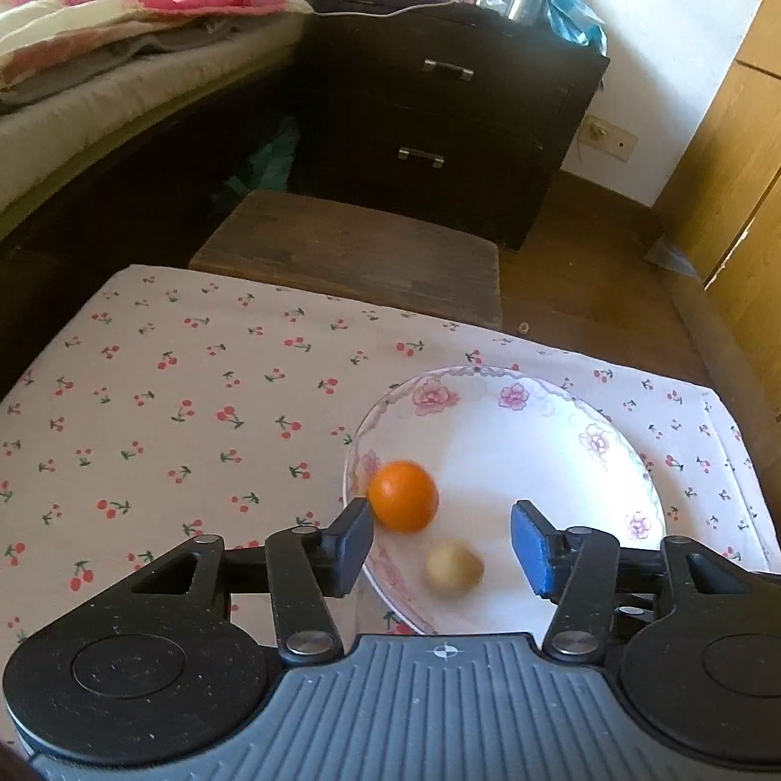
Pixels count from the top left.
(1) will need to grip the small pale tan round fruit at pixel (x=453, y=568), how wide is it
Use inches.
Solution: 1.1 inches
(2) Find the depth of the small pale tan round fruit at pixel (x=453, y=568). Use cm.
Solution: 20.3 centimeters
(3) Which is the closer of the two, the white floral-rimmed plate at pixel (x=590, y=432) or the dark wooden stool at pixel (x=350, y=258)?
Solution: The white floral-rimmed plate
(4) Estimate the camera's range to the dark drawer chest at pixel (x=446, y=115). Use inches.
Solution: 28.8 inches
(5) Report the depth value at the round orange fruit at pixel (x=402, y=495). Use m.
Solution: 0.205 meters
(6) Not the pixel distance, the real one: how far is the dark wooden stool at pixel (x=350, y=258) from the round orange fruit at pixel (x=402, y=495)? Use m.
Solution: 0.250 meters
